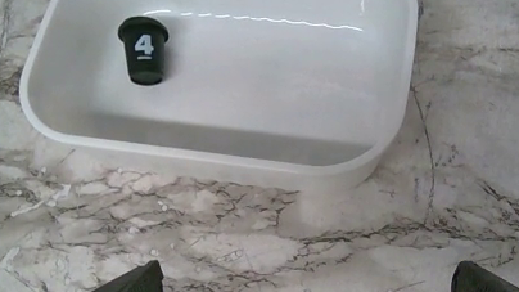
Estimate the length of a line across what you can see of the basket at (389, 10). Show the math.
Real span ≈ 24.6 cm
Edges: (35, 37), (410, 81)
Span in pixels = √((410 - 35)² + (81 - 37)²) = 378 px
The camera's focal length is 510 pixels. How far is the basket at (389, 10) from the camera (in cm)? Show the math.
Depth = focal length × real span / span in pixels = 510 × 24.6 / 378 = 33.2 cm
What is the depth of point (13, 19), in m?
0.420
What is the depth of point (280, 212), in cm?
34.7
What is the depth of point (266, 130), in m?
0.364
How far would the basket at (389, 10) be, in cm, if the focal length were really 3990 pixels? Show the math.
Depth = focal length × real span / span in pixels = 3990 × 24.6 / 378 = 259.7 cm
